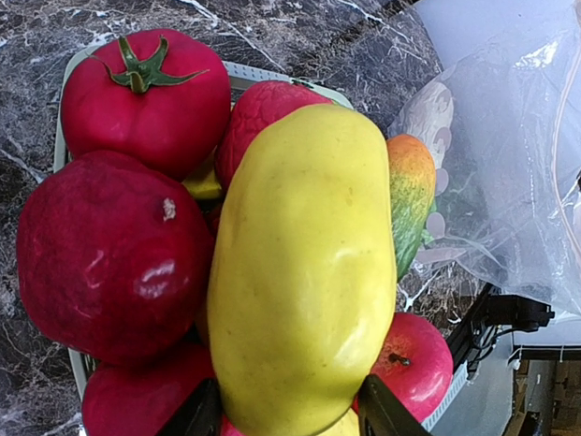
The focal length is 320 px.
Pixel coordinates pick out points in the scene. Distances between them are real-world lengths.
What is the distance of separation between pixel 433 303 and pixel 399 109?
30.0cm

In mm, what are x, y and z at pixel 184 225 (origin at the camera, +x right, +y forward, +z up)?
(-33, 97, -2)

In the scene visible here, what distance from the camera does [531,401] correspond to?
2.627 m

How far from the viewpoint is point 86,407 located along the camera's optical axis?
0.289 ft

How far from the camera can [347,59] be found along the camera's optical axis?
39.9 centimetres

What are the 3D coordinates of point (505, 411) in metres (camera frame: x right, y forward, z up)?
(0.633, 0.671, -0.559)

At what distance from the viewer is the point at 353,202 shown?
75 millimetres

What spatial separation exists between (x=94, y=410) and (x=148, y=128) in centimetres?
10.6

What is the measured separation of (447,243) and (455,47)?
65.9cm

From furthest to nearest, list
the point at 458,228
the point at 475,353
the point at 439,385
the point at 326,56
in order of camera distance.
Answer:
the point at 475,353 > the point at 326,56 > the point at 458,228 > the point at 439,385

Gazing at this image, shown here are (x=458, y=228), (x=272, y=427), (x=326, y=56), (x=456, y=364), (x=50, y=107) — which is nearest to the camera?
(x=272, y=427)

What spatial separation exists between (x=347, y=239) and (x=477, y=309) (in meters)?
0.603

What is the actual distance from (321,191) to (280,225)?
0.012 meters

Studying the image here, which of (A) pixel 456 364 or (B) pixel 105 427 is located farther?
(A) pixel 456 364

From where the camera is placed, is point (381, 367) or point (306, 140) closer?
point (306, 140)

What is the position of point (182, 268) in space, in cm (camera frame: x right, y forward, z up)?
(-3.2, 9.2, -1.5)

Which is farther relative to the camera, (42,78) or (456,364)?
(456,364)

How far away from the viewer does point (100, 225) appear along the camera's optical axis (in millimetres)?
79

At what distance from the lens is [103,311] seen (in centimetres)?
7.7

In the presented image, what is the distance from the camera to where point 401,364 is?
16.5cm

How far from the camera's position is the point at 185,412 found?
0.069m

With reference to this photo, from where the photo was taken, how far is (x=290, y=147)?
7.9cm

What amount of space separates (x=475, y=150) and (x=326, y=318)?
0.737ft
